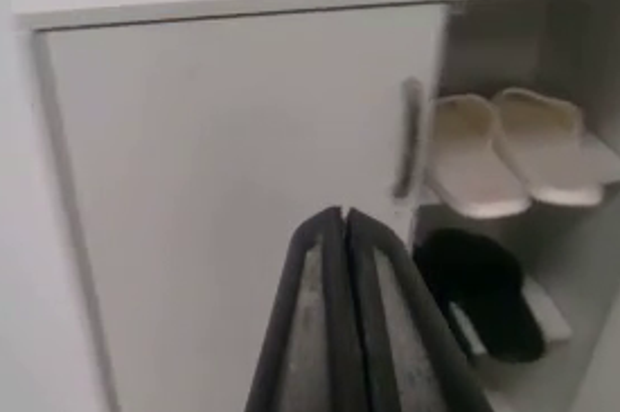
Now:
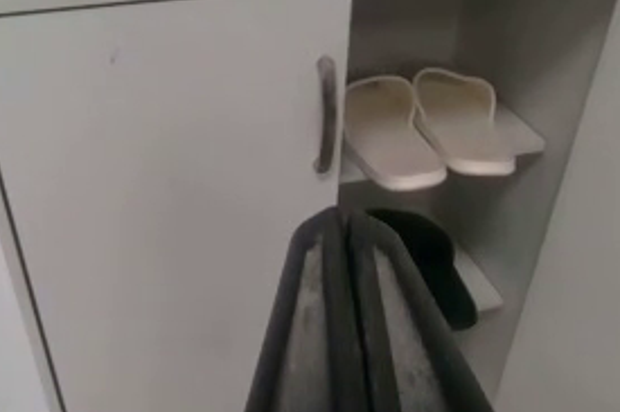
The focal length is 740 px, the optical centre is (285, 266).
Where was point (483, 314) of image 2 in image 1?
[552, 344]
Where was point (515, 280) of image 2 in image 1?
[590, 312]
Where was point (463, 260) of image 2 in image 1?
[532, 287]
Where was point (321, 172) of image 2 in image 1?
[397, 197]
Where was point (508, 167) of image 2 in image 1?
[594, 197]
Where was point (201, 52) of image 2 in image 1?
[284, 70]
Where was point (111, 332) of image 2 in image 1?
[171, 350]
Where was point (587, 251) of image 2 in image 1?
out of view
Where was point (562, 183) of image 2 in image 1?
out of view
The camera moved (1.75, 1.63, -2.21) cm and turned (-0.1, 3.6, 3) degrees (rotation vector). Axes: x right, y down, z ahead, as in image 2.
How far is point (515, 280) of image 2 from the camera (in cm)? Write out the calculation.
Same point in image 1: (590, 312)
Lens distortion: small
Corrected for the turn = (590, 312) rotated by (0.1, -3.6, -3) degrees = (539, 295)
Parallax in x = 539 - 515 = 24 px
Pixels from centre = 539 - 285 = 254 px
Depth = (focal length * move right - pixels from centre * move ahead) / parallax = (740 * 1.75 - 254 * (-2.21)) / 24 = (1295 - (-561.34)) / 24 = 1856.34 / 24 = 77.3 cm
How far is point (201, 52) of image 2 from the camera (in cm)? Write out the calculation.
Same point in image 1: (284, 70)
Lens distortion: small
Corrected for the turn = (284, 70) rotated by (0.1, -3.6, -3) degrees = (227, 70)
Parallax in x = 227 - 201 = 26 px
Pixels from centre = 227 - 285 = -58 px
Depth = (focal length * move right - pixels from centre * move ahead) / parallax = (740 * 1.75 - (-58) * (-2.21)) / 26 = (1295 - 128.18) / 26 = 1166.82 / 26 = 44.9 cm
